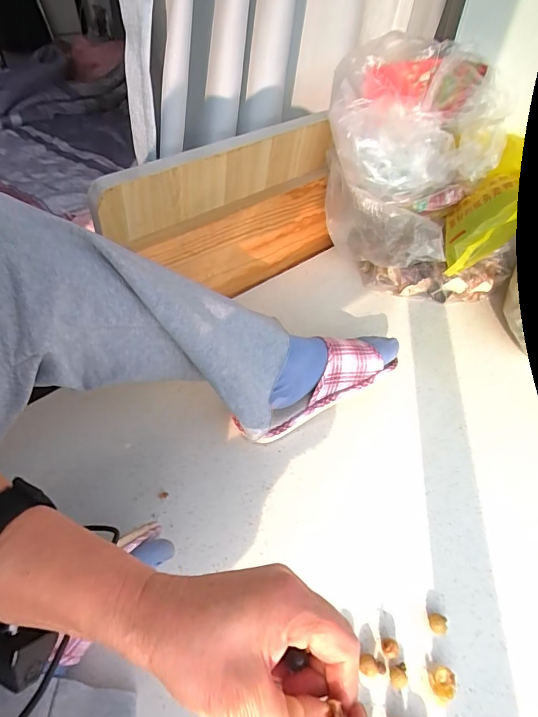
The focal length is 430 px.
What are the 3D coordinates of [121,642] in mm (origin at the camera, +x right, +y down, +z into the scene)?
(-74, 143, 215)

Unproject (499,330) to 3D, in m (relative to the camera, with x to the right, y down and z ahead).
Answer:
(0.388, -0.047, 0.717)

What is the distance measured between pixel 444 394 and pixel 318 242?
392mm

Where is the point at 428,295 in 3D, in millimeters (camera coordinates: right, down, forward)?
(286, -113, 765)

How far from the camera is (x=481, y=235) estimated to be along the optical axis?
0.676 metres

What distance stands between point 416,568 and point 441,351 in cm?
34.8

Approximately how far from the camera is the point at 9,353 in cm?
34.1

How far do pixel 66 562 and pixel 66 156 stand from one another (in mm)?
1722

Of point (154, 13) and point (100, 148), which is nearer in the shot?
point (154, 13)

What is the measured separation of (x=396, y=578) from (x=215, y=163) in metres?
0.586

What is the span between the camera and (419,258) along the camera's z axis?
72.3 centimetres

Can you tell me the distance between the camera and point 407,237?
2.340 feet

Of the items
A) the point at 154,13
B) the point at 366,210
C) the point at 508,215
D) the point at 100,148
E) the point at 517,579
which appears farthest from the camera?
the point at 100,148

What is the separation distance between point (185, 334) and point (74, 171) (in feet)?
4.581

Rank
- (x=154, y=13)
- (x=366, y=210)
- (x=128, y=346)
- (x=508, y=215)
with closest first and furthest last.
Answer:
(x=128, y=346) < (x=154, y=13) < (x=508, y=215) < (x=366, y=210)

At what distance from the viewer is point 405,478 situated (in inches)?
21.27

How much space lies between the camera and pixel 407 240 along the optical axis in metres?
0.716

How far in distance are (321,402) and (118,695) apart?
0.379 m

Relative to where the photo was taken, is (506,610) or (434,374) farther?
(434,374)

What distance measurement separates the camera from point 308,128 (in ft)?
2.272

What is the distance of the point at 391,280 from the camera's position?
76.9 cm

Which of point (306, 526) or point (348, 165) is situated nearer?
point (306, 526)

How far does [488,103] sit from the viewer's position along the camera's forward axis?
0.664 metres
